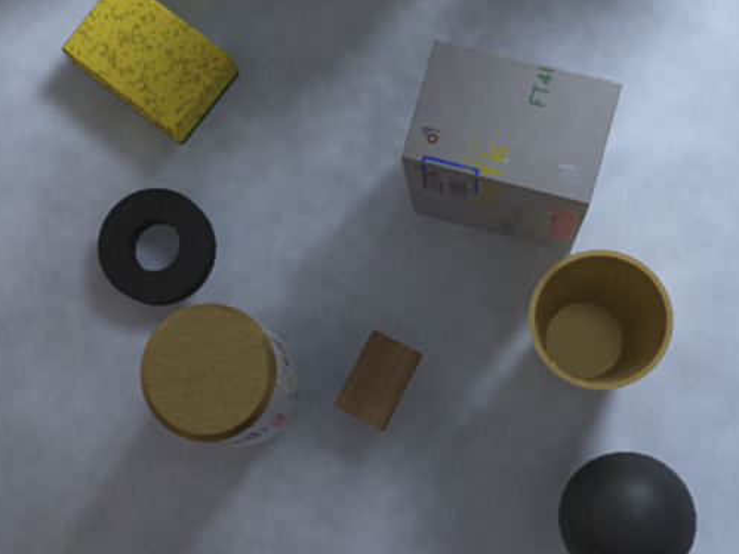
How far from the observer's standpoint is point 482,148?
677 mm

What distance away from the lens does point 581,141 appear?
67.3 cm

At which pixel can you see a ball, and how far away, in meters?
(627, 519), 0.718 meters

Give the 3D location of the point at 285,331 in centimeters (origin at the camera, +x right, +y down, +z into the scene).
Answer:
(-5.1, 3.3, 82.1)

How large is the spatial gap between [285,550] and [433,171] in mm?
257

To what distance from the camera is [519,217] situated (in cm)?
74.6

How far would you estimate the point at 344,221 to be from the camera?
2.715 ft

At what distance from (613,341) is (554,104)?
0.182m

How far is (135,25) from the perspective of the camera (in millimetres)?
823

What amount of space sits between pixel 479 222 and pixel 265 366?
16.8 centimetres

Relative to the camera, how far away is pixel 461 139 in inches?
26.69

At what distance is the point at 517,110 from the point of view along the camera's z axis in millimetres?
678

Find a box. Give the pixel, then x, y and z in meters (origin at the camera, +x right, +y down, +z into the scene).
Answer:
[507, 144], at (0.068, -0.066, 0.676)

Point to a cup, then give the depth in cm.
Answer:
[600, 319], 80.3 cm

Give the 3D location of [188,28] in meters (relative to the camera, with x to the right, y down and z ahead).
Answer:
(-0.110, -0.152, 0.820)

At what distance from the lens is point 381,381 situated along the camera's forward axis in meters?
0.786

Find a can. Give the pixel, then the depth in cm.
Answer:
[219, 376], 70.8 cm
